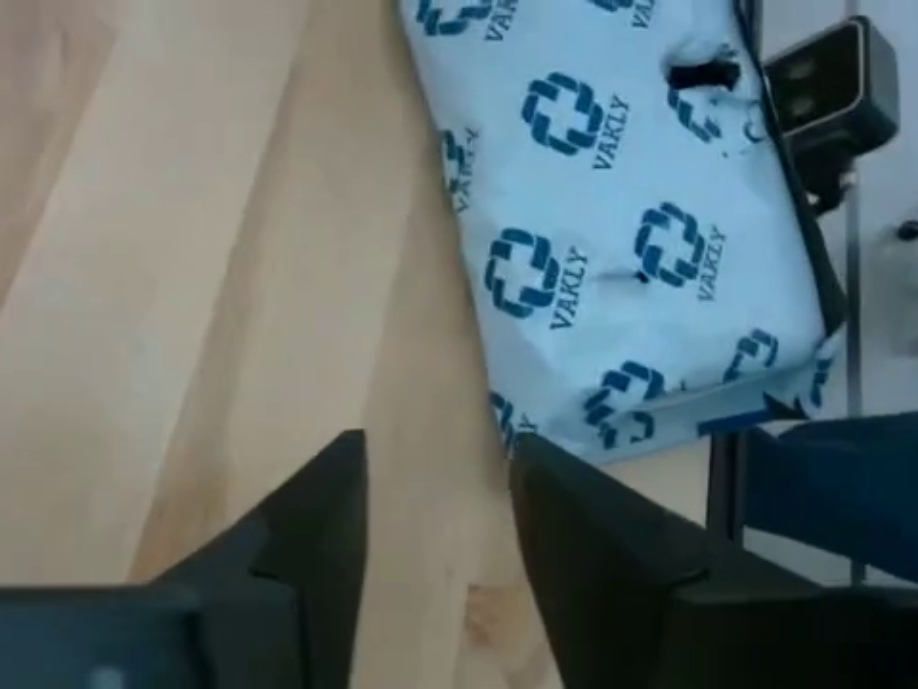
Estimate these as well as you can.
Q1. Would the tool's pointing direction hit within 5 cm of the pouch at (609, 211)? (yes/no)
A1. No

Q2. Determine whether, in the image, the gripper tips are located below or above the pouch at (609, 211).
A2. Below

